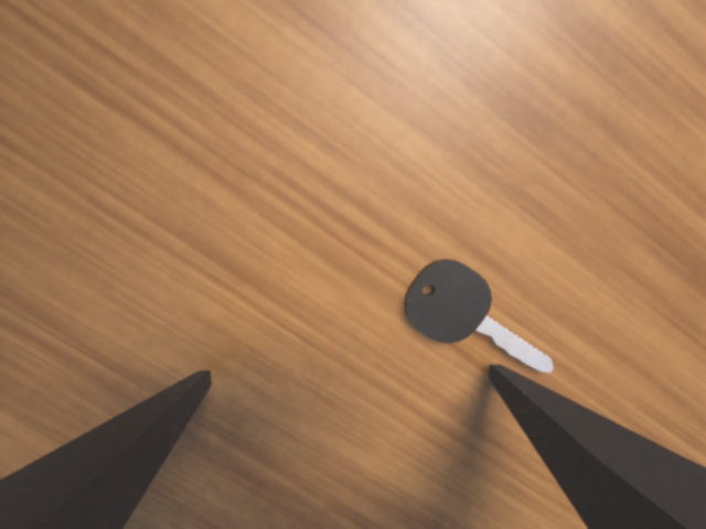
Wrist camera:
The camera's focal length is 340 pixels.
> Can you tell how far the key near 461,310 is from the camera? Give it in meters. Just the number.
0.110
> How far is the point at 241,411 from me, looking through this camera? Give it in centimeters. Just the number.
12.0
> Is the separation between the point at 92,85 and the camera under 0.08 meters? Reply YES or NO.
NO
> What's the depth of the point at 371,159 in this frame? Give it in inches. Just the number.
4.1
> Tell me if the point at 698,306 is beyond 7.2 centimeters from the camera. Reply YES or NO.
YES
